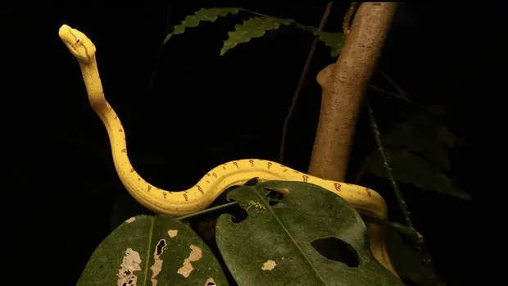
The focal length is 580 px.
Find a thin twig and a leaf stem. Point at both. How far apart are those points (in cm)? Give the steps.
Thin twig: pixel (388, 169), depth ≈ 34.8 cm
Leaf stem: pixel (207, 211), depth ≈ 30.4 cm
Difference in the image plane ≈ 10.7 cm
Depth difference = 34.8 − 30.4 = 4.4 cm
Distance = √(difference in the image plane² + depth difference²) = √(10.7² + 4.4²) = 11.6 cm
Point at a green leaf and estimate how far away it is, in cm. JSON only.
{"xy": [415, 171], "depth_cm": 37.8}
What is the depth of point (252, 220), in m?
0.282
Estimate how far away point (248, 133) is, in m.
0.458
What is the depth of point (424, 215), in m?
0.467
